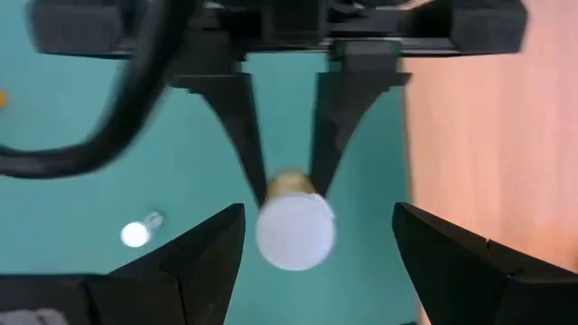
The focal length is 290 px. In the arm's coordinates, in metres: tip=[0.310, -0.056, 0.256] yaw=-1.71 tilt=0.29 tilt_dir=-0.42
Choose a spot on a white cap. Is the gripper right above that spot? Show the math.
White cap: pixel (295, 222)
Spot straight below the gripper: (318, 213)
Gap right in the picture ~ -0.010 m
Gap up in the picture ~ 0.002 m
Picture right, in the arm's axes = (cos(yaw), sin(yaw)) = (cos(-1.71), sin(-1.71)) = (-0.139, -0.990)
Picture up, in the arm's axes = (-sin(yaw), cos(yaw)) = (0.990, -0.139)
Move = gap right * picture right + gap up * picture up = -0.010 * (-0.139, -0.990) + 0.002 * (0.990, -0.139) = (0.003, 0.010) m
New position = tip + move = (0.310, -0.056) + (0.003, 0.010) = (0.313, -0.046) m
Length of the move = sqrt(0.003**2 + 0.010**2) = 0.010 m
Lined up (within 0.02 m)? 0.010 < 0.02, so yes
